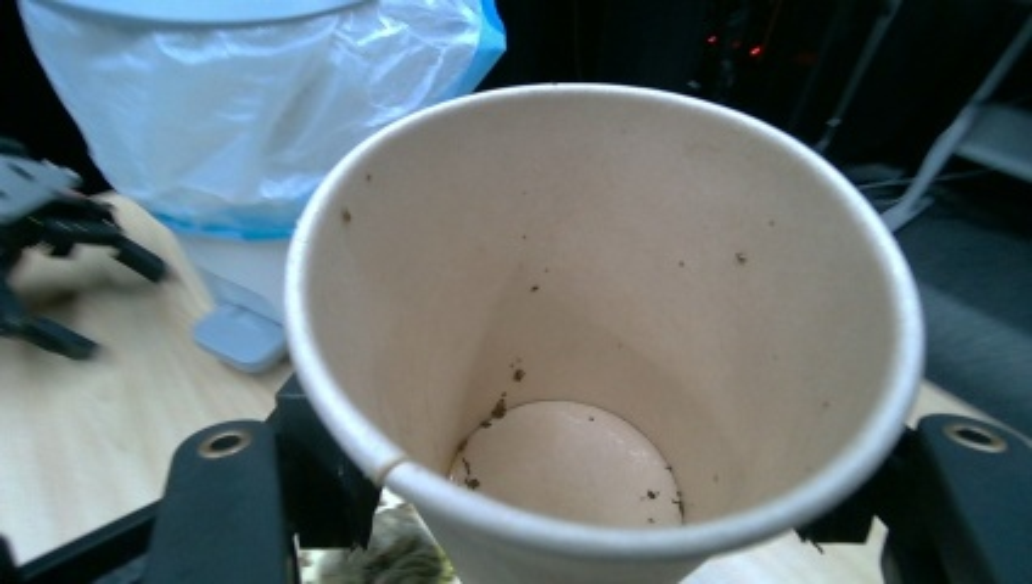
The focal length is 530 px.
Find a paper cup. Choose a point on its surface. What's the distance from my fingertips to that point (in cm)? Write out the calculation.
Where the fingertips would meet: pixel (557, 322), depth ~ 11.2 cm
Paper cup: pixel (602, 329), depth ~ 14.5 cm
Forward = object depth - fingertip depth = 14.5 - 11.2 = 3.3 cm
Right of the fingertips ~ 1.5 cm
Down from the fingertips ~ 0.4 cm
Distance = sqrt(forward**2 + right**2 + down**2) = sqrt(3.3**2 + 1.5**2 + 0.4**2) = 3.6 cm
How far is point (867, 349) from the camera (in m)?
0.067
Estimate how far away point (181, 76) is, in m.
0.222
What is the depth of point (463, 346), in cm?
13.4
